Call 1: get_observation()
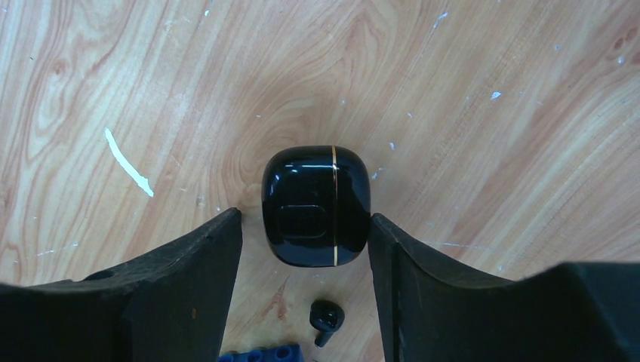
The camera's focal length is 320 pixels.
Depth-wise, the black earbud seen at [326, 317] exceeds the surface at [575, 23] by 0.035m.
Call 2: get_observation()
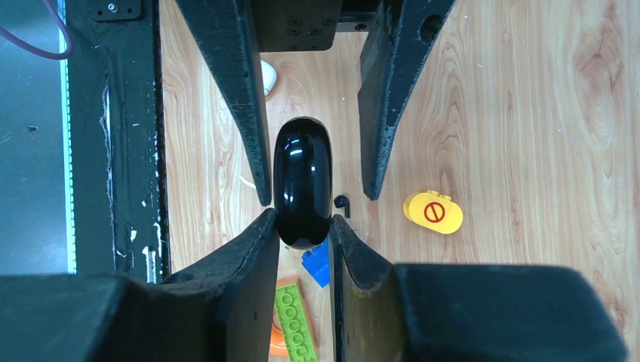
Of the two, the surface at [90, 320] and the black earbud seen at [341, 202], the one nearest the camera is the surface at [90, 320].
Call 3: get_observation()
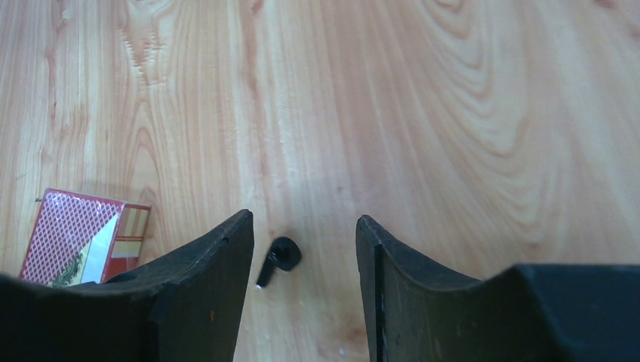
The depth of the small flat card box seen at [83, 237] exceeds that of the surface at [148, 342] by 0.129m.
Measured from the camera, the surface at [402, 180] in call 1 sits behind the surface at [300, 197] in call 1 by 0.023m.
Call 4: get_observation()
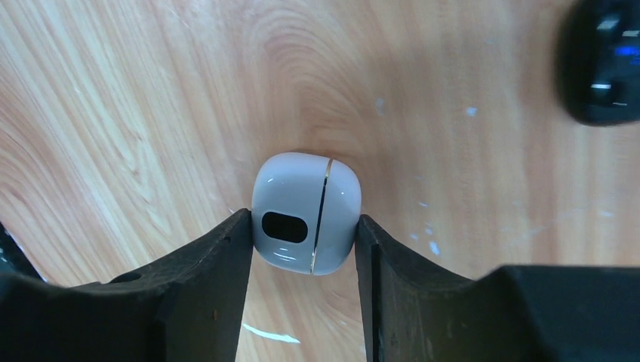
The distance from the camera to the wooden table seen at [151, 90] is 0.139m.
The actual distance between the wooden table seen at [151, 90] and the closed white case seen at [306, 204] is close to 0.084m.
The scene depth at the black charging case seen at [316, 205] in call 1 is 0.126m.
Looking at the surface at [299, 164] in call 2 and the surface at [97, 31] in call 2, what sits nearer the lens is the surface at [299, 164] in call 2.
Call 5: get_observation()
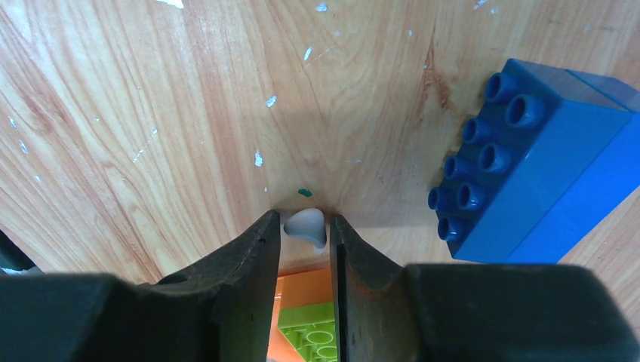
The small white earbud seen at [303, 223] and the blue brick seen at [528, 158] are 0.086m apart.
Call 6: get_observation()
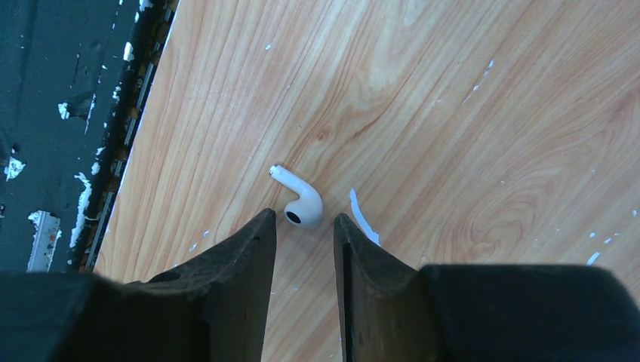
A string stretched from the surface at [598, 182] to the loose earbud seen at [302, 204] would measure 0.127m.
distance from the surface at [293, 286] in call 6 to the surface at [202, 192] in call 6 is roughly 0.066m
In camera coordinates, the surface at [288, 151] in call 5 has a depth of 0.128m.
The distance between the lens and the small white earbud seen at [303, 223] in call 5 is 0.140m.
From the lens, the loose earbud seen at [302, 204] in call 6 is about 0.144m away.
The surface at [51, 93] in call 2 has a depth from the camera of 0.432m.
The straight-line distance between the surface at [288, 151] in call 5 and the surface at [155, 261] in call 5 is 0.105m.
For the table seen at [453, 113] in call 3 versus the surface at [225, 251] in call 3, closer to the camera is the surface at [225, 251] in call 3.
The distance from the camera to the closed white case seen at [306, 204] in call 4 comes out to 0.127m.
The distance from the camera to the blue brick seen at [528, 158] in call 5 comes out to 0.089m.
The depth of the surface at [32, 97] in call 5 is 0.115m.
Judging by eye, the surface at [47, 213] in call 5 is 0.153m from the camera.
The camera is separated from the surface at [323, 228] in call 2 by 0.123m.
